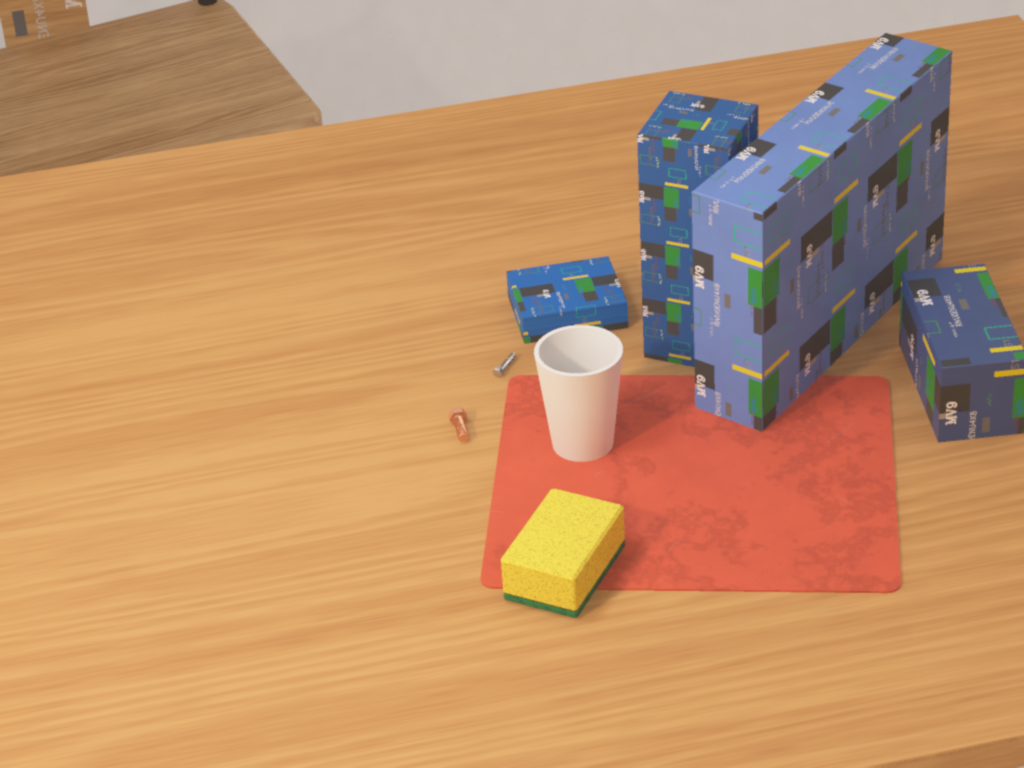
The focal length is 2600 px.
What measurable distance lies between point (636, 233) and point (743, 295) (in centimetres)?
31.5

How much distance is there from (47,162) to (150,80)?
233mm

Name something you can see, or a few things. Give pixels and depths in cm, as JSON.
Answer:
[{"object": "box", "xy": [962, 352], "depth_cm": 191.6}]

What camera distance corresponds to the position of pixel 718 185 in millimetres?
1883

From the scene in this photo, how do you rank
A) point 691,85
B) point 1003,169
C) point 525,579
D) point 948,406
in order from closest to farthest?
1. point 525,579
2. point 948,406
3. point 1003,169
4. point 691,85

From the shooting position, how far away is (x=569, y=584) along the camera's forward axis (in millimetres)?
1781

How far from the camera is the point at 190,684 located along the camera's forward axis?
1.767 metres

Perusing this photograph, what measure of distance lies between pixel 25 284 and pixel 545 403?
1.696 feet

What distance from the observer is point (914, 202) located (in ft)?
6.758

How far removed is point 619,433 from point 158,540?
1.168 ft

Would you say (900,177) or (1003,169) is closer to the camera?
(900,177)

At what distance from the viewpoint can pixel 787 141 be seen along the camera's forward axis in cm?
192.9

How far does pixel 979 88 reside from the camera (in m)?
2.372

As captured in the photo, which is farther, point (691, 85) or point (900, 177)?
point (691, 85)

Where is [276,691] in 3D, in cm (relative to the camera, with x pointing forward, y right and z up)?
(175.7, -15.9, -20.8)

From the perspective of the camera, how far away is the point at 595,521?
182.4 cm

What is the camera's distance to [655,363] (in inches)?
80.53

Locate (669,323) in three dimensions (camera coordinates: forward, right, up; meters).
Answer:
(2.023, 0.123, 0.047)
